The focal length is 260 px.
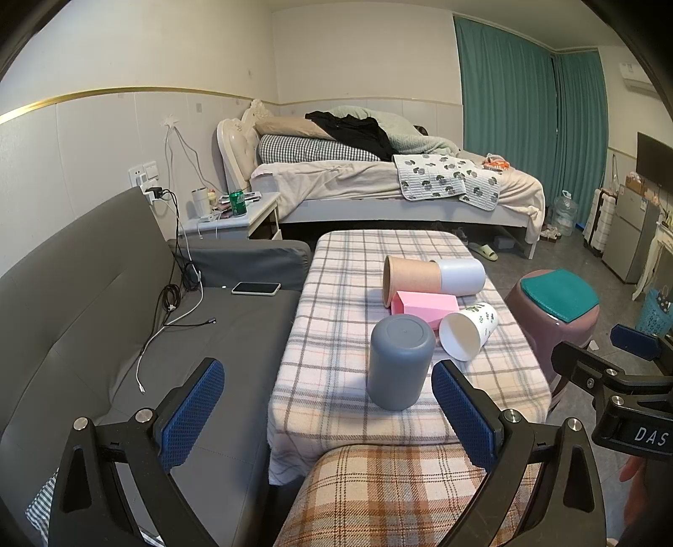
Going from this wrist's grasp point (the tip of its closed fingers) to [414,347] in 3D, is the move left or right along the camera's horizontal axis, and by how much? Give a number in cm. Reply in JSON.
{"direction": "right", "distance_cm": 8.5}

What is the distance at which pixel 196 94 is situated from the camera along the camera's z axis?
3.262 ft

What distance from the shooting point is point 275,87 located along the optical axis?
2139 millimetres

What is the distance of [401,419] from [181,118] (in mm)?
1457

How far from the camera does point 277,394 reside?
31.1 cm

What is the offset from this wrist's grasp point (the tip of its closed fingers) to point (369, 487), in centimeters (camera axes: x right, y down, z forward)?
(3.8, 14.5, 5.2)

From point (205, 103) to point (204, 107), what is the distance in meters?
0.037

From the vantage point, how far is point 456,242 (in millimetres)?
639

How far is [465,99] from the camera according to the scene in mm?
2046

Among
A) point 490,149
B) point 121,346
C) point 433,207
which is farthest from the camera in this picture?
point 490,149

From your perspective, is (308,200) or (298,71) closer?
(308,200)

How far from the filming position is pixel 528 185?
47.64 inches

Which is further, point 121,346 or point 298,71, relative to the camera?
point 298,71

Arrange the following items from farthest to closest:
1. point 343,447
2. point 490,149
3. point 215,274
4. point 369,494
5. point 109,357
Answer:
point 490,149 > point 215,274 > point 109,357 > point 343,447 > point 369,494

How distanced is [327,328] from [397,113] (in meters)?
2.824

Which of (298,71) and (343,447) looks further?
(298,71)

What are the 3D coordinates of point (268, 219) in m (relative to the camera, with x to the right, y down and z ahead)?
(-0.343, -0.407, 1.458)

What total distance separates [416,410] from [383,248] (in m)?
0.434

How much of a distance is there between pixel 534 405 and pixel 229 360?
65.2cm

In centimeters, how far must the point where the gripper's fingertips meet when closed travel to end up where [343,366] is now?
22.6

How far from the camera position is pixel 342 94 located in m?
2.220

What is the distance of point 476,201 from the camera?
1.320 m

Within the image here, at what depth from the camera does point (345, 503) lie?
0.539 ft

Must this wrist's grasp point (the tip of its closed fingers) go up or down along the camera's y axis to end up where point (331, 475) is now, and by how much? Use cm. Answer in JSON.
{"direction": "down", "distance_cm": 14.1}

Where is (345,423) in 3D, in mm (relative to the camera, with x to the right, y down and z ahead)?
(22, 155, 271)

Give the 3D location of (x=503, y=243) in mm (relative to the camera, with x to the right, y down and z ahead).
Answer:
(1335, -343, 1610)

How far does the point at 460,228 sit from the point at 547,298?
1.323m
